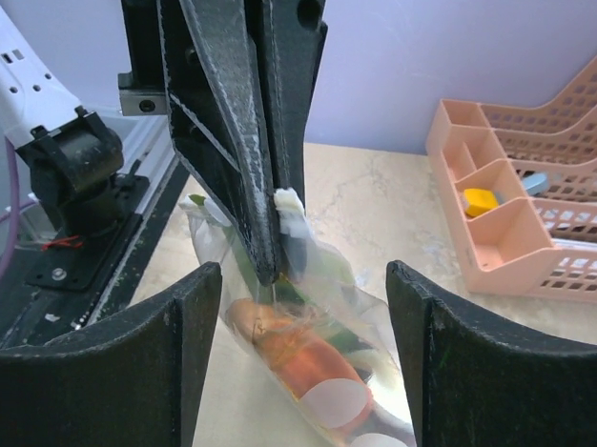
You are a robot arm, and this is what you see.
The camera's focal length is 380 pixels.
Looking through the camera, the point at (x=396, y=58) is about 588 millimetres away.
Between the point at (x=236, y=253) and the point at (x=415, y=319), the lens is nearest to the point at (x=415, y=319).
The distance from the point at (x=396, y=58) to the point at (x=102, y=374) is 627 millimetres.
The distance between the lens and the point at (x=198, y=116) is 132 millimetres.
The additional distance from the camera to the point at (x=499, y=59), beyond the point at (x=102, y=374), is 513 millimetres.
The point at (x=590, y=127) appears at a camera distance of 543 millimetres.
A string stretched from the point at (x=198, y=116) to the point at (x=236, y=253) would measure 58 millimetres.
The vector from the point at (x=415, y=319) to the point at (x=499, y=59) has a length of 615 millimetres.
